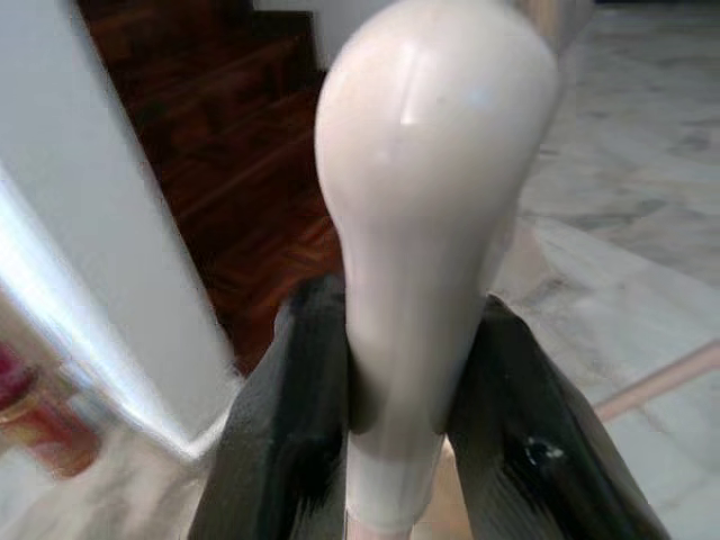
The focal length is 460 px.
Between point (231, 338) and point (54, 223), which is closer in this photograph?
point (54, 223)

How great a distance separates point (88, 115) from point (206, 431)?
58.1 cm

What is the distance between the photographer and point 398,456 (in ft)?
0.29

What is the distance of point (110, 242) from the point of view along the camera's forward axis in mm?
596

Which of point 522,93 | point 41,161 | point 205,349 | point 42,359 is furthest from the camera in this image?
point 42,359

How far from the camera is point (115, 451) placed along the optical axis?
96.4cm

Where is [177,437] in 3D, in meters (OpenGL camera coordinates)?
(-0.342, -0.307, -0.838)

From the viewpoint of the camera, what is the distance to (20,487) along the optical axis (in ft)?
3.06

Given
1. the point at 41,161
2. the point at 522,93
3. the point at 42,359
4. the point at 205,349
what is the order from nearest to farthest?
the point at 522,93, the point at 41,161, the point at 205,349, the point at 42,359

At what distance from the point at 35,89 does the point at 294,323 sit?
56.4 cm

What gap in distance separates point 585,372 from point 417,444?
3.335 ft

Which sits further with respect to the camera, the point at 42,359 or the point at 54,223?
the point at 42,359

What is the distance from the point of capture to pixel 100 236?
58.3cm

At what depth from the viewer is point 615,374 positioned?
0.96 metres

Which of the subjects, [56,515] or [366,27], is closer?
[366,27]

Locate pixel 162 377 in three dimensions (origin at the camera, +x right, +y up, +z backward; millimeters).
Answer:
(-324, -174, -738)

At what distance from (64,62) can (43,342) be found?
743mm

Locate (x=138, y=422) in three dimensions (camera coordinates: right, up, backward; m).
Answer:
(-0.449, -0.306, -0.915)

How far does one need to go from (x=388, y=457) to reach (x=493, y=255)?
49mm

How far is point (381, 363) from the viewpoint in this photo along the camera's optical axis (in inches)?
2.75

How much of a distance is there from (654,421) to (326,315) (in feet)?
3.37

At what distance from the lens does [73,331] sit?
0.76 metres

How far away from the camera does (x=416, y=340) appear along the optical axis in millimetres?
66
